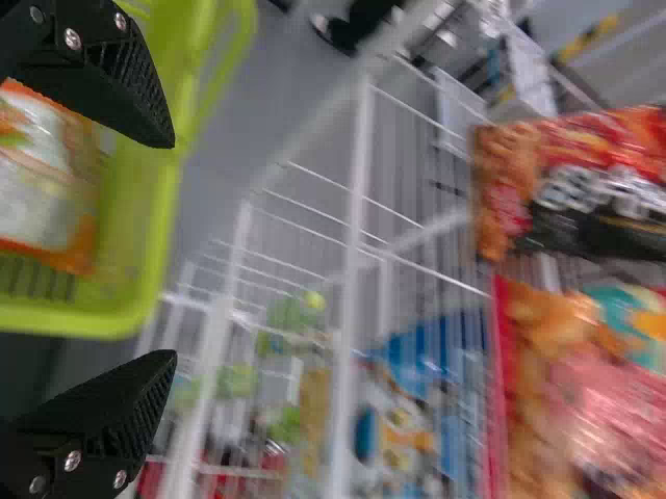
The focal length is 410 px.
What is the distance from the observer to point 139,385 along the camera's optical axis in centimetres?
13.3

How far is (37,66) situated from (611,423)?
0.342 metres

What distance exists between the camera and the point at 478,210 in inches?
14.68

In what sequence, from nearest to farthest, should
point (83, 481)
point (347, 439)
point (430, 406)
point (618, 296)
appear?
point (83, 481), point (347, 439), point (618, 296), point (430, 406)

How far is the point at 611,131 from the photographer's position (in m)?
0.343

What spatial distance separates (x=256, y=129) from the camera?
1.539m

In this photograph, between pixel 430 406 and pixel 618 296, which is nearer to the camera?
pixel 618 296

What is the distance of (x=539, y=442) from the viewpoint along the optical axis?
285 mm

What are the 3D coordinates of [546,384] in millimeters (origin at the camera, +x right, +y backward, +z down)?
(152, -296, 100)

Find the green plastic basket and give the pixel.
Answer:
[134, 313]

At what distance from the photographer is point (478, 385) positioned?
1.213 feet

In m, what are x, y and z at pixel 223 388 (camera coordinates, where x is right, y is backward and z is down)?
(-0.205, -0.734, 0.255)

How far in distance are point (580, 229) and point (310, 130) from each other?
0.912ft

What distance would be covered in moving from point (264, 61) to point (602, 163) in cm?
158.0

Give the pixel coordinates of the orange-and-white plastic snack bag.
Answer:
[48, 181]

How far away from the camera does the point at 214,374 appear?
477 mm

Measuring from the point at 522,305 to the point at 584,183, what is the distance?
0.111 meters

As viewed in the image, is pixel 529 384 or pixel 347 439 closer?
pixel 347 439

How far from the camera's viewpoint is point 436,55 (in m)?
2.512
